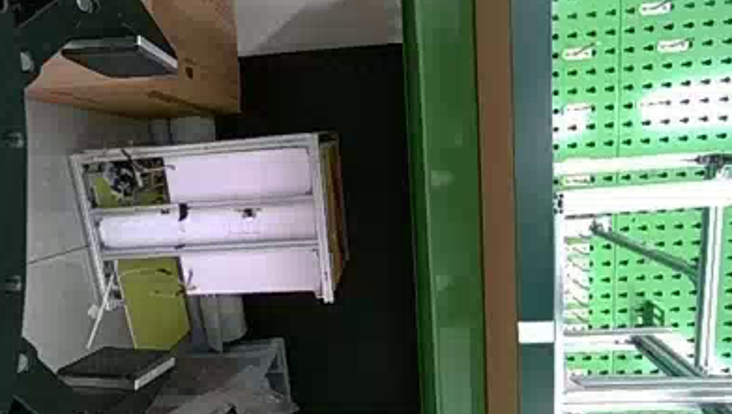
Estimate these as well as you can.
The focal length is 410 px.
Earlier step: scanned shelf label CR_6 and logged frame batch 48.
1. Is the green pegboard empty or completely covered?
The green pegboard is only partly covered, with many of its holes showing.
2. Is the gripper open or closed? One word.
Open
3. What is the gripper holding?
The gripper isn't holding anything that can be seen.
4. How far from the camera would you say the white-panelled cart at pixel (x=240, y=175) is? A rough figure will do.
85 cm
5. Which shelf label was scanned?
The shelf label scanned was CR_6.
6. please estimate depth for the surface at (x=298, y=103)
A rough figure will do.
123 cm
